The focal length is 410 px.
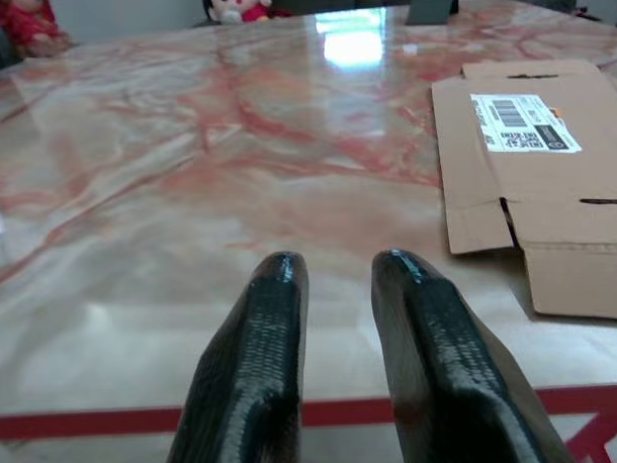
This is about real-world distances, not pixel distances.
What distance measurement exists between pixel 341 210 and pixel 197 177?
11.2cm

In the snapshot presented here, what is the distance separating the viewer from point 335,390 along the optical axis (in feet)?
0.480

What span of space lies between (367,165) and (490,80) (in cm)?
15.7

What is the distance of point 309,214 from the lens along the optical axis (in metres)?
0.237

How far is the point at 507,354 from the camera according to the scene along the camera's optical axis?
6.5 cm

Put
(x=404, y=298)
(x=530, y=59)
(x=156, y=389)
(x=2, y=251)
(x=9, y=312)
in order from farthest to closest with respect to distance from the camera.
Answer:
(x=530, y=59) > (x=2, y=251) > (x=9, y=312) > (x=156, y=389) > (x=404, y=298)

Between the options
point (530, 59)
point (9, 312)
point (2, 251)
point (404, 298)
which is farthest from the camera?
point (530, 59)

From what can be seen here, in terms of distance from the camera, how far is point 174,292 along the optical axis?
0.195 m

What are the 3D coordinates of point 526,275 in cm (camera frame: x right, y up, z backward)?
(9.5, -1.9, -17.9)

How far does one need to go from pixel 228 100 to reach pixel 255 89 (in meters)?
0.040

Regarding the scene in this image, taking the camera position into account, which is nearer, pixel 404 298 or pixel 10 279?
pixel 404 298

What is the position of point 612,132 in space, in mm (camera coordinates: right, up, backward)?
(188, 61, -255)

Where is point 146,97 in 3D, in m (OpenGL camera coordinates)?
(-0.181, 0.149, -0.458)

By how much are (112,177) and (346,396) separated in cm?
24.2

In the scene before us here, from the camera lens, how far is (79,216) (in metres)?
0.259

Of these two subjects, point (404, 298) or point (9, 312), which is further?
point (9, 312)

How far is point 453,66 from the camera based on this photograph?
444mm

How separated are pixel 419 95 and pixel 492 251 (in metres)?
0.228

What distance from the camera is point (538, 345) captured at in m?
0.151

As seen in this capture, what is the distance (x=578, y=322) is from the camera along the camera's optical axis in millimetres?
157

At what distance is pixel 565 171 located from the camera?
224 mm

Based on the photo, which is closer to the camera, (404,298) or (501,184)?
(404,298)

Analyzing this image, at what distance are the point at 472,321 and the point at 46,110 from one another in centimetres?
52.9
